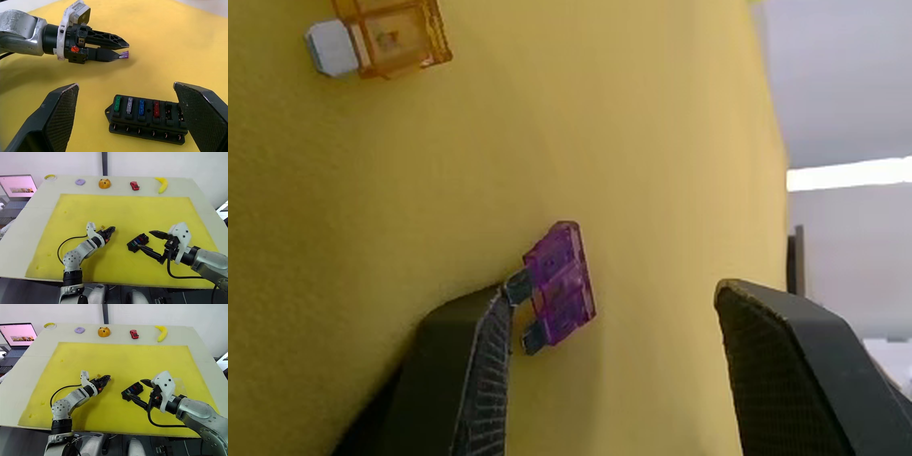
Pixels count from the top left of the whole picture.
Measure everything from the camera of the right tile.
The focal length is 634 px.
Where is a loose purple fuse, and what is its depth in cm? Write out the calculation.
Location: (558, 289)
Edge pixels: (538, 240), (561, 339)
Span in pixels = √((561 - 538)² + (339 - 240)²) = 102 px
Real span ≈ 1.6 cm
Distance = focal length · real span / span in pixels = 634 · 1.6 / 102 = 9.9 cm
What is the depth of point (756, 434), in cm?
8.2
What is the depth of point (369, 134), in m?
0.07
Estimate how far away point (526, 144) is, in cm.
10.6
